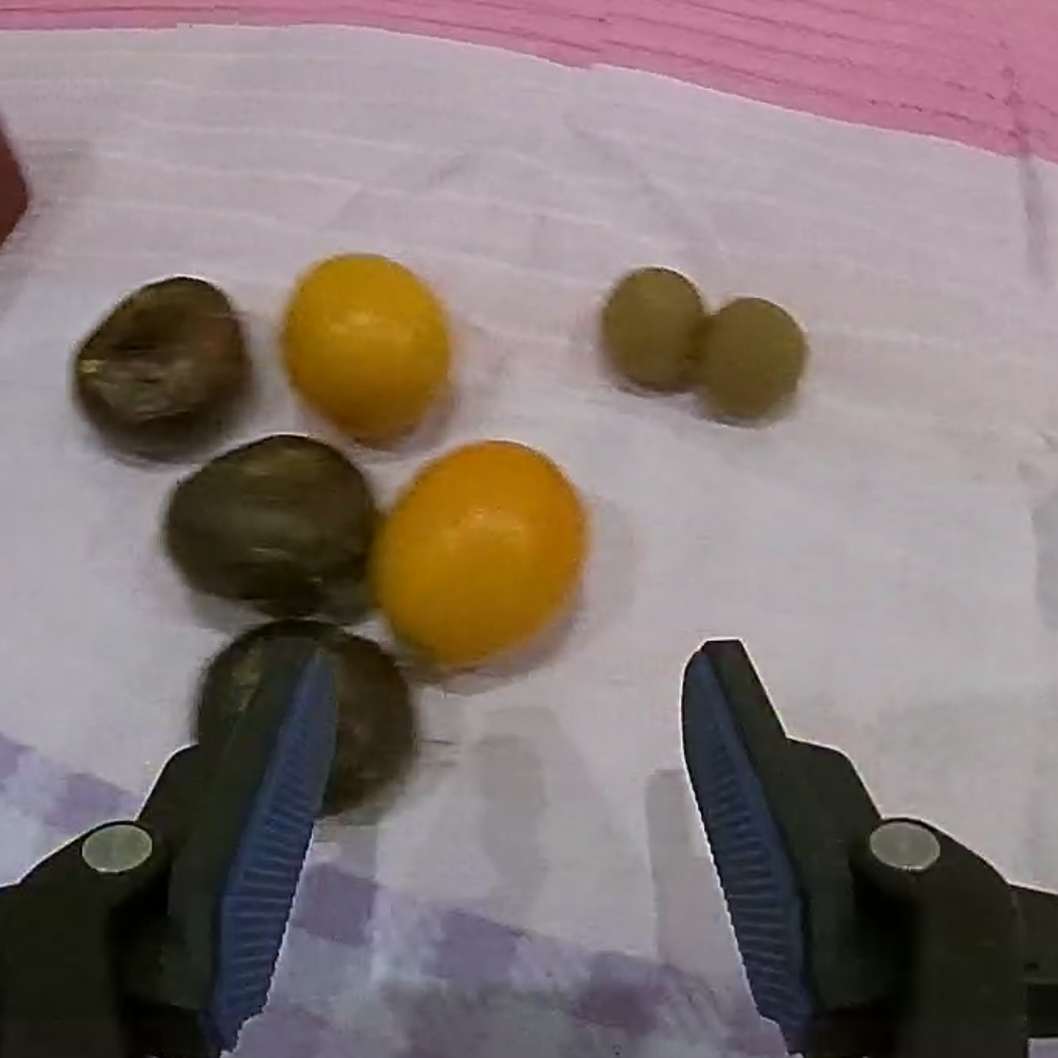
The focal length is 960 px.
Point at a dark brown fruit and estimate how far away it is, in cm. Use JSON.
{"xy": [163, 371], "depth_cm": 19.5}
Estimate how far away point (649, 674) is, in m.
0.173
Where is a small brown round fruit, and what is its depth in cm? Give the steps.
Position in the image: (748, 351)
Opposite edges: (732, 419), (771, 302)
Size in the image = sqrt((771 - 732)^2 + (419 - 302)^2) = 123 px
Real size ≈ 2.6 cm
Depth = focal length * real size / size in the image = 960 * 2.6 / 123 = 20.3 cm
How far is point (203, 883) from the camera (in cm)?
7.2
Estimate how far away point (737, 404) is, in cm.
20.1
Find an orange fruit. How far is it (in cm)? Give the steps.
Position in the image: (481, 546)
Opposite edges: (397, 635), (561, 471)
Size in the image = sqrt((561 - 397)^2 + (635 - 471)^2) = 232 px
Real size ≈ 4.0 cm
Depth = focal length * real size / size in the image = 960 * 4.0 / 232 = 16.6 cm
